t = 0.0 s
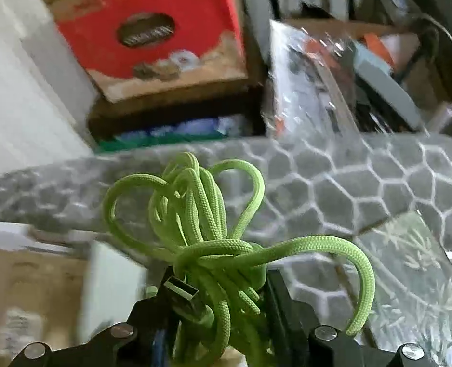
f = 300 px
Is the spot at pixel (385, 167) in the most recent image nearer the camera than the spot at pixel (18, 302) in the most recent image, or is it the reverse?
spot at pixel (18, 302) in the most recent image
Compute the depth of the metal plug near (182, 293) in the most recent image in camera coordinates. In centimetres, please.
9.6
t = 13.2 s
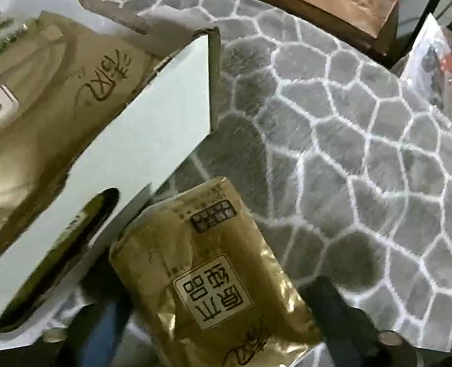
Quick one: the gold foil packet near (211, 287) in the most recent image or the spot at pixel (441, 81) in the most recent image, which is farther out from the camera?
spot at pixel (441, 81) in the most recent image
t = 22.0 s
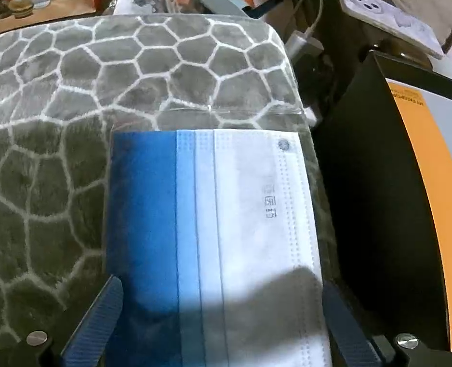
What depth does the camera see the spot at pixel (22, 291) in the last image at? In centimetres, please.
10.6
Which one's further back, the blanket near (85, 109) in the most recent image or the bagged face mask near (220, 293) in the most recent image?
blanket
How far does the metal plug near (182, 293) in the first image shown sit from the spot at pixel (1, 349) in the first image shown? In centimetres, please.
16.0
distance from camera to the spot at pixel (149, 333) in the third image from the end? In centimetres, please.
7.5
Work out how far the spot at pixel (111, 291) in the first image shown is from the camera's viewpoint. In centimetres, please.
17.1
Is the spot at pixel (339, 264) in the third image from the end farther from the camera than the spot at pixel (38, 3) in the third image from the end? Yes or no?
no
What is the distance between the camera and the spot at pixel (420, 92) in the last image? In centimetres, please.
14.6
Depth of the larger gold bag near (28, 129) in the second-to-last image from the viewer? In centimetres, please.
7.3
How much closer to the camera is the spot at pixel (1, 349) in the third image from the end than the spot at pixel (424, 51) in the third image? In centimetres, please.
17.0
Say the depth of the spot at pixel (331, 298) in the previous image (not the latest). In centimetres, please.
9.2
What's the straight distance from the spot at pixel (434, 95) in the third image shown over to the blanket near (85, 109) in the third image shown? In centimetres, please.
21.3
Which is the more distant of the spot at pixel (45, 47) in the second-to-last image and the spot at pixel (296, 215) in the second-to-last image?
spot at pixel (296, 215) in the second-to-last image
